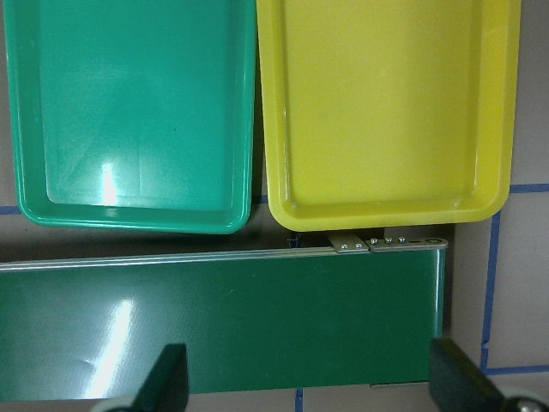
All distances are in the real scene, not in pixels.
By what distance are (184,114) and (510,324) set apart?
0.472 m

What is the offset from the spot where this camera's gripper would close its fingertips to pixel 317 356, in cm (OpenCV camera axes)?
(3.3, 10.3, 26.6)

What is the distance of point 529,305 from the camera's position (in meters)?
0.496

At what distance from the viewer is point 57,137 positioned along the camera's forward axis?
1.439 feet

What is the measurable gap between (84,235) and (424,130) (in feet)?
1.333

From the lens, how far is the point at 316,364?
1.403 feet

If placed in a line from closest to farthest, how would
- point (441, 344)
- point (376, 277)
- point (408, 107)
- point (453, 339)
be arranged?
point (441, 344) → point (376, 277) → point (408, 107) → point (453, 339)

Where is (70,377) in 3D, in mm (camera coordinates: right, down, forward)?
(-219, 183, 424)

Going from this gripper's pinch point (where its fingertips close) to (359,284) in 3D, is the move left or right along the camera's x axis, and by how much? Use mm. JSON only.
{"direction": "right", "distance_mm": 74}

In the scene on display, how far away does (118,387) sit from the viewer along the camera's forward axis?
427 mm

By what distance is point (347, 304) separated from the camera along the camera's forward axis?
41.3cm

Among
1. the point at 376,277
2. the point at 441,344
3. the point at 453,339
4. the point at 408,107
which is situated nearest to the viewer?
the point at 441,344

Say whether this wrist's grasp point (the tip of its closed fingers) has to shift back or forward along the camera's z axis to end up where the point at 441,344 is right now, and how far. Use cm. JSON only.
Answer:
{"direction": "back", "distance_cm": 2.4}

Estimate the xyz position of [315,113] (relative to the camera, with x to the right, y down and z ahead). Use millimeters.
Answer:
(43, -102, 439)

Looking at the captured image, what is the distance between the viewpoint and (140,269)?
0.401 meters

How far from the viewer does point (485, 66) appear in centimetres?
42.9

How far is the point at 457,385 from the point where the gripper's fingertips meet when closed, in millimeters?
58

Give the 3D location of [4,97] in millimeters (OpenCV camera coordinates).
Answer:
(-295, -118, 430)

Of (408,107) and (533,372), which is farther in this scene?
(533,372)

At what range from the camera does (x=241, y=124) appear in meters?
0.422

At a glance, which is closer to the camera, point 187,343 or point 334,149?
point 187,343

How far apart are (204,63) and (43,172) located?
0.216 metres

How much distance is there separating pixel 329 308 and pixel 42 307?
11.62 inches

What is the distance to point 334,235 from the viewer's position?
1.497 ft

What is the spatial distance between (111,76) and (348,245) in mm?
311

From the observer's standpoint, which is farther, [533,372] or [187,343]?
[533,372]

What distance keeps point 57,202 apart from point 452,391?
0.452 metres
